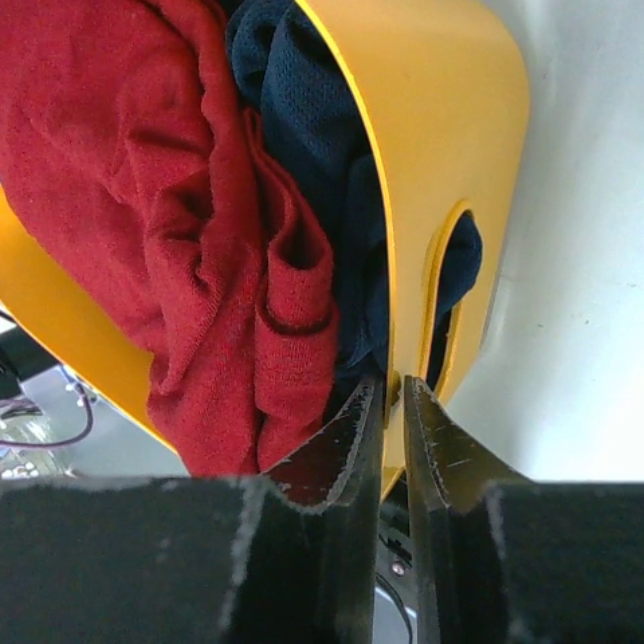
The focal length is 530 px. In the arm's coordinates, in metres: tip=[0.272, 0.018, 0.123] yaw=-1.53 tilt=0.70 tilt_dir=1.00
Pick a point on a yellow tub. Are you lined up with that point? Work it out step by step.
Yellow tub: pixel (446, 121)
Spot straight below the gripper: (407, 361)
Offset right in the image ≈ -0.002 m
Offset up in the image ≈ 0.064 m
Image right, in the arm's axes = (cos(yaw), sin(yaw)) = (cos(-1.53), sin(-1.53)) = (0.041, -0.999)
Image up, in the arm's axes = (-sin(yaw), cos(yaw)) = (0.999, 0.041)
Move = offset right * image right + offset up * image up = -0.002 * (0.041, -0.999) + 0.064 * (0.999, 0.041) = (0.064, 0.005) m
Target = tip + move = (0.272, 0.018) + (0.064, 0.005) = (0.336, 0.023) m
Distance to move = sqrt(0.064^2 + 0.005^2) = 0.064 m
Lined up (within 0.02 m)? 0.064 >= 0.02, so no
